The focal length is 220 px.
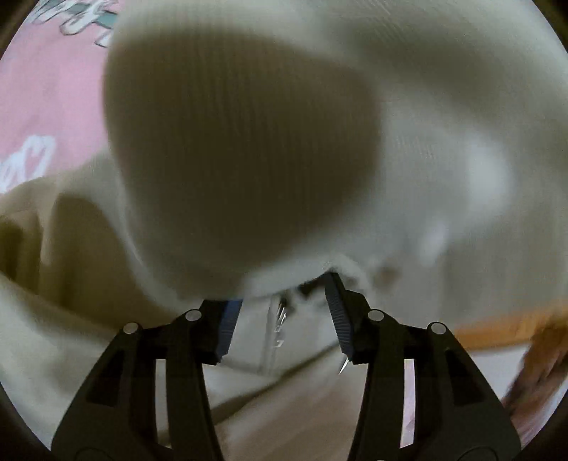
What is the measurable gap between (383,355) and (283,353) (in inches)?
4.96

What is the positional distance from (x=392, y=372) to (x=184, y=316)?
75 mm

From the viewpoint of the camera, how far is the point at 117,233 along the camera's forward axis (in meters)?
0.091

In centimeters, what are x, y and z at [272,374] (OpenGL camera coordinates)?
(-1.1, -12.5, -14.7)

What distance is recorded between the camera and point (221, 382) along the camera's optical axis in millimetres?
117

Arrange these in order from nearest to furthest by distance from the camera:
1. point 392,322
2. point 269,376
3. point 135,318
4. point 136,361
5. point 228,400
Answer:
1. point 136,361
2. point 392,322
3. point 135,318
4. point 228,400
5. point 269,376

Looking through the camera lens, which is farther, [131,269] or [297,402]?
[297,402]

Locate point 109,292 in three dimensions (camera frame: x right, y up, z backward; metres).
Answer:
(-0.094, -0.038, -0.085)

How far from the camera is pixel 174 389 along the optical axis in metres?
0.040

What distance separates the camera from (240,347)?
0.133 metres

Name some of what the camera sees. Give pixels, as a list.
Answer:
- pink bed [46,99]
- cream knit garment [248,141]

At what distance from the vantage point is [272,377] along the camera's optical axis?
14.7cm

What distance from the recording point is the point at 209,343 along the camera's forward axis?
0.212 feet

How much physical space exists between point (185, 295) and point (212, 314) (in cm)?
3.7

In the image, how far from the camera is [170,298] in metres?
0.105

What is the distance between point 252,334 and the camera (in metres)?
0.140

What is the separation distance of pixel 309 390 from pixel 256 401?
6.5 centimetres

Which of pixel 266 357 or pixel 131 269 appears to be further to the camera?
pixel 266 357
